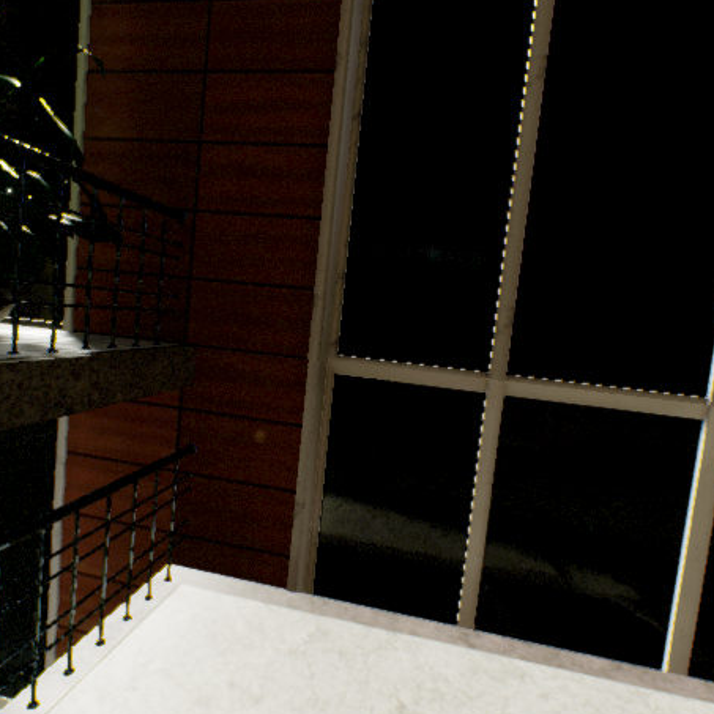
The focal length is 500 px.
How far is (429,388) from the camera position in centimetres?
370

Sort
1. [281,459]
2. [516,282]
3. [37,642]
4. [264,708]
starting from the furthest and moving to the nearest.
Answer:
1. [281,459]
2. [516,282]
3. [264,708]
4. [37,642]

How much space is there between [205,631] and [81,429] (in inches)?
75.1

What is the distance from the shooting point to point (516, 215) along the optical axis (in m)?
3.47

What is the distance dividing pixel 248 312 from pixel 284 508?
4.87ft

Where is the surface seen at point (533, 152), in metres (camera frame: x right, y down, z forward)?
(1.17, -1.37, 3.43)

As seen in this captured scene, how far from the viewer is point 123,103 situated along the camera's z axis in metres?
3.76

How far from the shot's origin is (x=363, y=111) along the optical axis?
3650 millimetres

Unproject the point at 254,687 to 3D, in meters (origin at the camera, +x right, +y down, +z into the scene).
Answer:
(-0.57, 1.83, 2.77)

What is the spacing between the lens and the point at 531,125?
3418 millimetres

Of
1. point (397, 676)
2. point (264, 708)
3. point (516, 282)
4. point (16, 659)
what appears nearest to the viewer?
point (264, 708)

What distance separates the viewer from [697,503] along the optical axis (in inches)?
134

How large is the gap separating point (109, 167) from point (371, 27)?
2.21 m

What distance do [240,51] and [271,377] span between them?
2361 millimetres

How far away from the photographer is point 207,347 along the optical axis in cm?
377

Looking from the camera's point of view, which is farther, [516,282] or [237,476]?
[237,476]

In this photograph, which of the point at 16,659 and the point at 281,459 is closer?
the point at 281,459

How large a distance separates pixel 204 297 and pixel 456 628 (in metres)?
3.00

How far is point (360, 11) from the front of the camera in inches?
140

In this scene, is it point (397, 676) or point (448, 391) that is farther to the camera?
point (448, 391)

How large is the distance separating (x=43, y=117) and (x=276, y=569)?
12.0 feet

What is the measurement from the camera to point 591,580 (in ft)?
11.8

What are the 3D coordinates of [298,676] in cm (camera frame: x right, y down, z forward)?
(-34, 185, 290)
